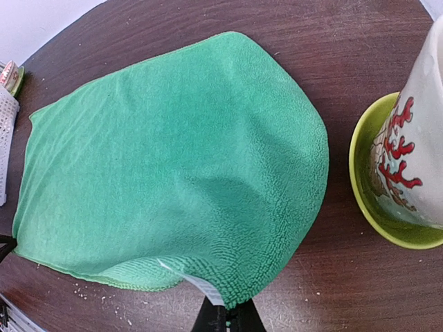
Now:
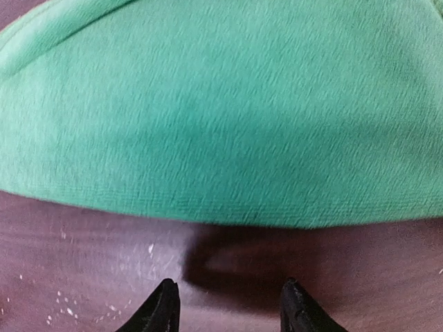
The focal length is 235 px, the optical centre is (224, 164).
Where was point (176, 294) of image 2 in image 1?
on the gripper
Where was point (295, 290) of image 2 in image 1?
on the gripper
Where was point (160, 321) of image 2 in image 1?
on the gripper
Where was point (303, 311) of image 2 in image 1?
on the gripper
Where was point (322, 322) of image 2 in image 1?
on the gripper
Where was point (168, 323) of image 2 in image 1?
on the gripper
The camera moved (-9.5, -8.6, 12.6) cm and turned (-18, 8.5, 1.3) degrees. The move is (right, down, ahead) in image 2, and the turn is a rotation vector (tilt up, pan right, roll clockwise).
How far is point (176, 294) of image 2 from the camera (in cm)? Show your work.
Match in image 1: it moves with the camera, so can't triangulate
Depth by eye ≈ 9.4 cm
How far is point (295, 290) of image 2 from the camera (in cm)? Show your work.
Match in image 1: it moves with the camera, so can't triangulate
Depth by eye ≈ 7.7 cm
